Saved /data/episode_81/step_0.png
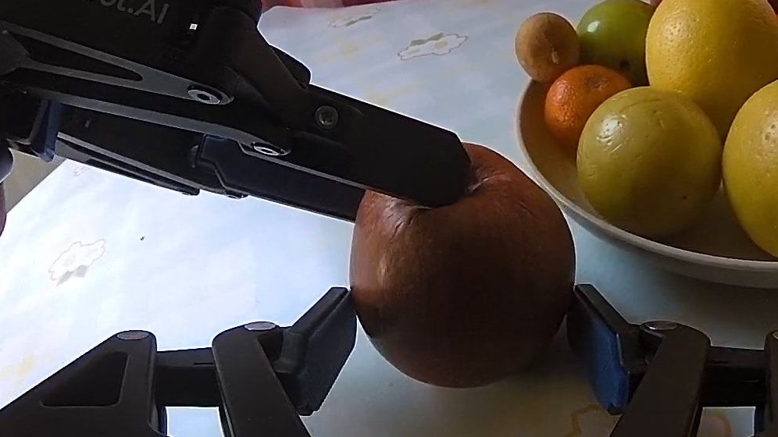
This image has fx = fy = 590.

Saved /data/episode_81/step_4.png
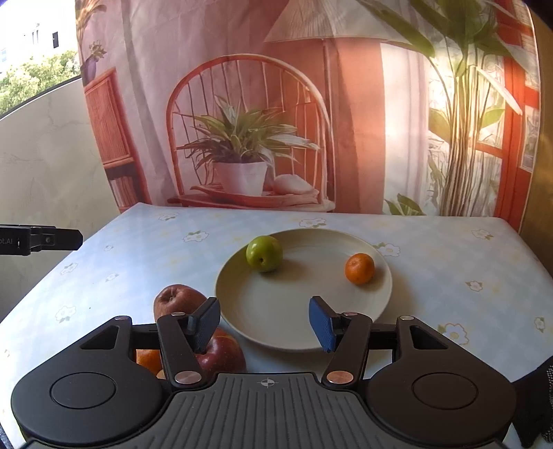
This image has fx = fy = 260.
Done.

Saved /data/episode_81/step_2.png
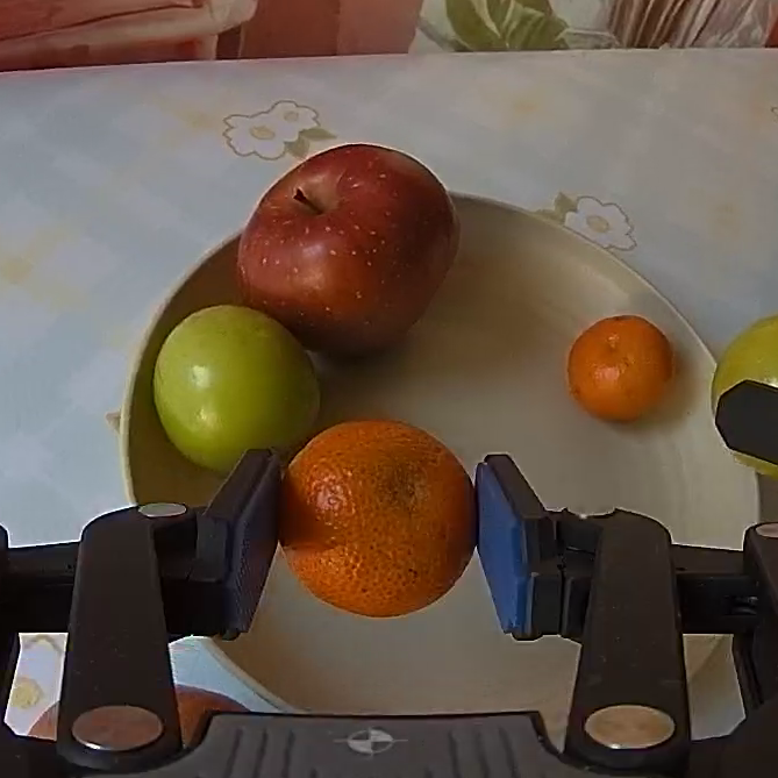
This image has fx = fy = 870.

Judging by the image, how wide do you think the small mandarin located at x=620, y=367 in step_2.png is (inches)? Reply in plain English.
About 1.4 inches across.
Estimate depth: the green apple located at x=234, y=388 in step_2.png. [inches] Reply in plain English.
The depth is 8.9 inches.
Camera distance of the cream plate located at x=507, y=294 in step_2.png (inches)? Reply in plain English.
It's about 12.2 inches away.
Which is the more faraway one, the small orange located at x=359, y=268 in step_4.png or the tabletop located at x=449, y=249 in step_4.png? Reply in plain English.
The tabletop, I'd say.
